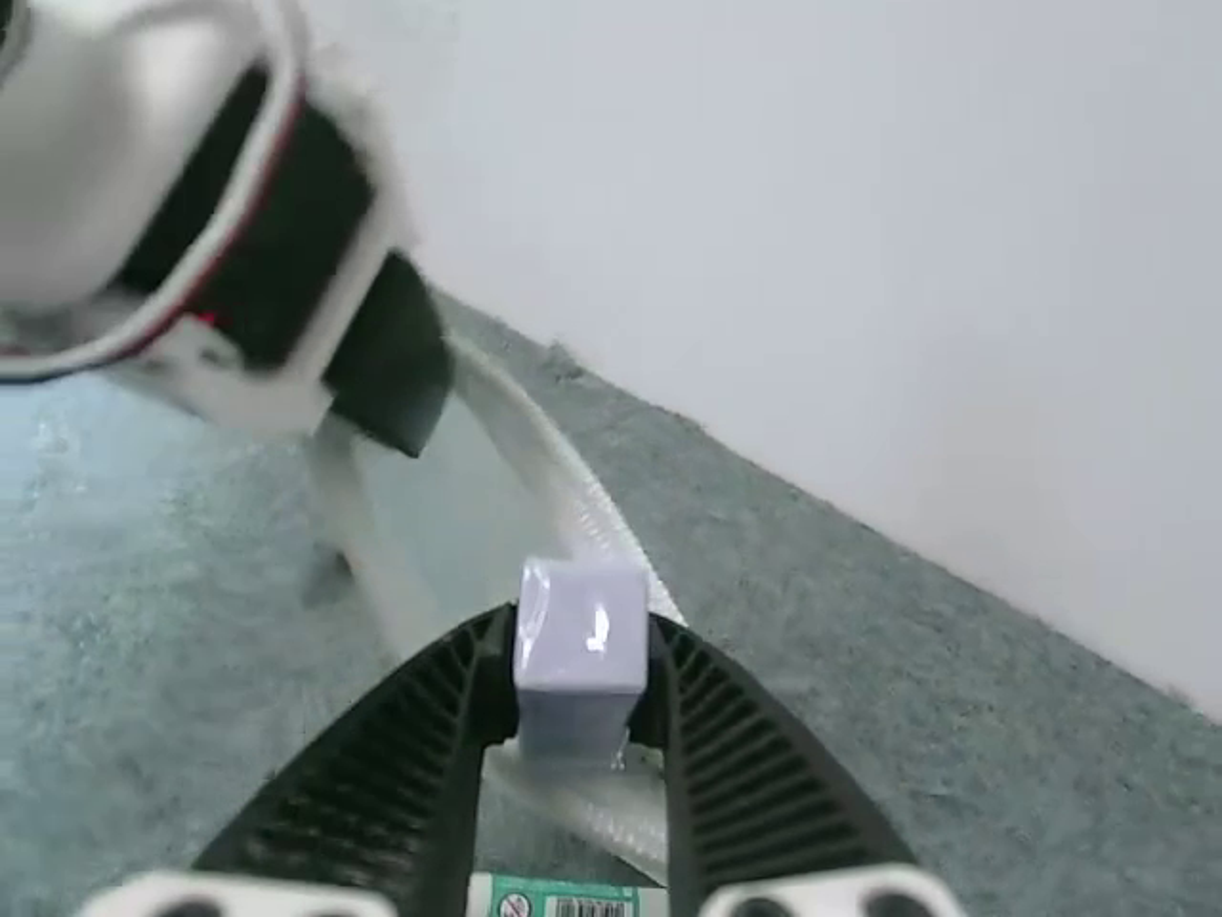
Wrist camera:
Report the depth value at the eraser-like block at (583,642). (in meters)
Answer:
0.114
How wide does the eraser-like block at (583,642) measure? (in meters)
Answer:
0.017
